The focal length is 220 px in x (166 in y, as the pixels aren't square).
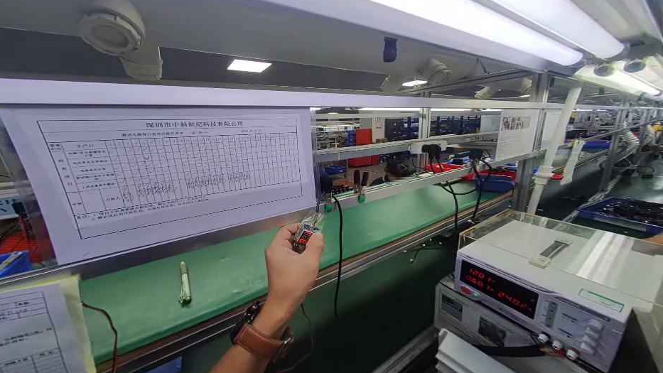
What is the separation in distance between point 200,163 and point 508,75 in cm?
124.5

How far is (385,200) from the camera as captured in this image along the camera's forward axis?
969 mm

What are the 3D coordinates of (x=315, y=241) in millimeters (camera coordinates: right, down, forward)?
(-23, 97, 319)

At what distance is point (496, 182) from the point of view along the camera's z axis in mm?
965

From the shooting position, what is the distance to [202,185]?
26.7cm

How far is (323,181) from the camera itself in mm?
362

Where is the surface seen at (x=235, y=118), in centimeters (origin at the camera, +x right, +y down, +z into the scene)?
(-11.9, -11.2, 25.5)

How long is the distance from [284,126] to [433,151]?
2.103 ft

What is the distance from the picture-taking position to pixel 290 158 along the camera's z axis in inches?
12.54

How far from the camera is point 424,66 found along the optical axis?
0.758 metres

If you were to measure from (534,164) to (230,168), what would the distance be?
4.073ft

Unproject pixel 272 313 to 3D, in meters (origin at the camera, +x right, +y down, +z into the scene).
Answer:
(-0.068, 0.187, 0.274)

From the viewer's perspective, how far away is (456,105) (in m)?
0.789

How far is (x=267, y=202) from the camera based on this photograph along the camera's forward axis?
32.0 centimetres

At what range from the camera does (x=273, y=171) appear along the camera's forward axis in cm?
31.0
